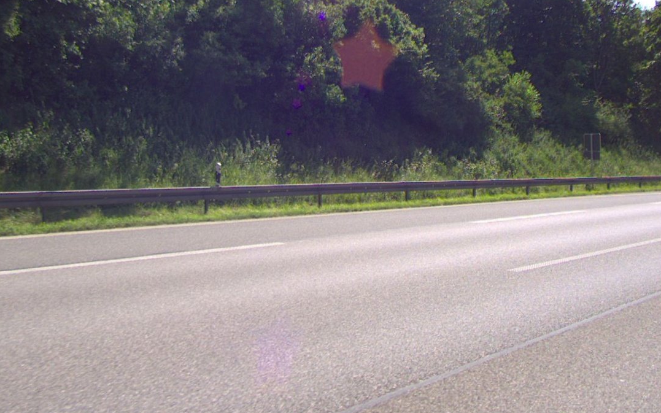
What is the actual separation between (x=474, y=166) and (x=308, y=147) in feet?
31.4

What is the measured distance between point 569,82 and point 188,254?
4638cm

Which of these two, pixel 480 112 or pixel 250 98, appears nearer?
pixel 250 98

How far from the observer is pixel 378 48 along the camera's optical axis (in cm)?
2703

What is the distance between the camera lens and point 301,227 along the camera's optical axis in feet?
42.7

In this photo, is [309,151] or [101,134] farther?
[309,151]

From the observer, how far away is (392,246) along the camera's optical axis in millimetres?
10511

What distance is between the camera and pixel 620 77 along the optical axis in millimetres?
54512

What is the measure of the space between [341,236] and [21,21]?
1237 centimetres

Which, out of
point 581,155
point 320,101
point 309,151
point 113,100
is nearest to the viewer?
point 113,100

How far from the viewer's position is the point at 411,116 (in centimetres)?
3342

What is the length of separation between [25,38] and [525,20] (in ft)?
136

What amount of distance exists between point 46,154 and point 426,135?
809 inches

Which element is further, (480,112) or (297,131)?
(480,112)

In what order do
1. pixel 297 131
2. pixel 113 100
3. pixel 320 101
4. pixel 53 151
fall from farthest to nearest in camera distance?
1. pixel 320 101
2. pixel 297 131
3. pixel 113 100
4. pixel 53 151

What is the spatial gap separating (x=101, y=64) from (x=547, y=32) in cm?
3846

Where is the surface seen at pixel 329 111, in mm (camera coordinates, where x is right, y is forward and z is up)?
(-51, 28018, 4223)

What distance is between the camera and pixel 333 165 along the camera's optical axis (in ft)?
79.3

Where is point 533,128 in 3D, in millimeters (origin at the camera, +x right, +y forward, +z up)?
(12265, 38263, 4634)

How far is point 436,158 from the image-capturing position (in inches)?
1111

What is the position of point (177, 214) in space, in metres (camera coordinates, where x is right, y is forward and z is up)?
(-3.61, 14.05, -0.19)

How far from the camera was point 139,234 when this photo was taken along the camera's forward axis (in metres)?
11.4

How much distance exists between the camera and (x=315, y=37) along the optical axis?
84.3 ft
